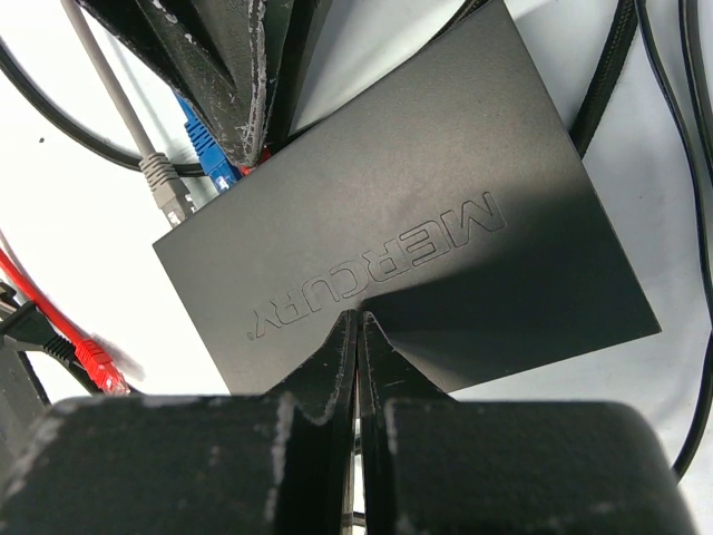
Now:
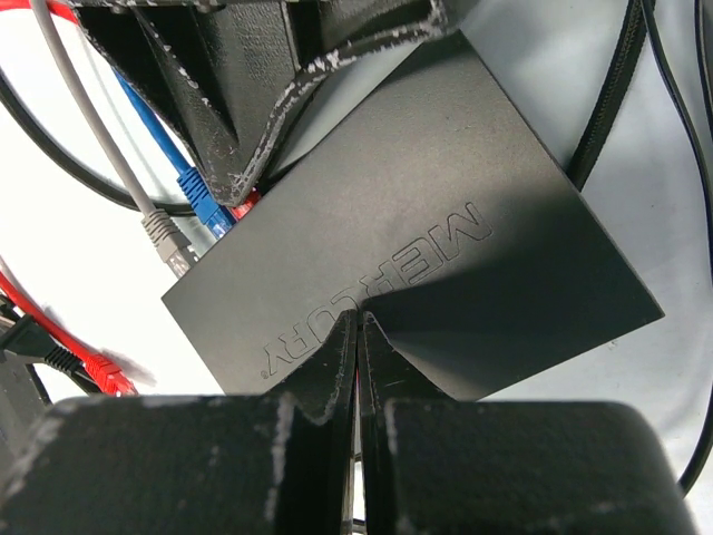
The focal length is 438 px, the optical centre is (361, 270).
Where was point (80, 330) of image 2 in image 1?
[80, 319]
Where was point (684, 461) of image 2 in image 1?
[674, 453]
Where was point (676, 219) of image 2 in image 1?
[667, 209]
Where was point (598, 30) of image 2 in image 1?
[591, 22]
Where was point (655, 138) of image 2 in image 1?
[646, 129]
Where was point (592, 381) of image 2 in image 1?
[583, 372]
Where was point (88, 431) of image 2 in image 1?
on the gripper
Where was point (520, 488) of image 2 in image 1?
on the gripper
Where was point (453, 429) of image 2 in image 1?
on the gripper
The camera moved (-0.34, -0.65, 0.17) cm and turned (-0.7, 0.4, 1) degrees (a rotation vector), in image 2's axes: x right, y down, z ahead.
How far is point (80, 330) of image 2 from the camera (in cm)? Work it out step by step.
Same point in image 1: (80, 319)
Lens distortion: small
Without the rotation = (80, 319) rotated by (0.7, -0.4, -1) degrees = (77, 319)
Parallax in y = 319 − 330 = -11 px
Pixels from centre = 319 − 270 = 49 px
Depth = (focal length × move down − pixels from centre × move ahead) / parallax = (438 × (-0.65) − 49 × 0.17) / (-11) = (-284.7 − 8.33) / (-11) = -293.03 / (-11) = 26.6 cm
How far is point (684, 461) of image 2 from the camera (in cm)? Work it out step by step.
Same point in image 1: (674, 453)
Lens distortion: small
Without the rotation = (674, 453) rotated by (0.7, -0.4, -1) degrees = (671, 440)
Parallax in y = 440 − 461 = -21 px
Pixels from centre = 440 − 270 = 170 px
Depth = (focal length × move down − pixels from centre × move ahead) / parallax = (438 × (-0.65) − 170 × 0.17) / (-21) = (-284.7 − 28.9) / (-21) = -313.6 / (-21) = 14.9 cm
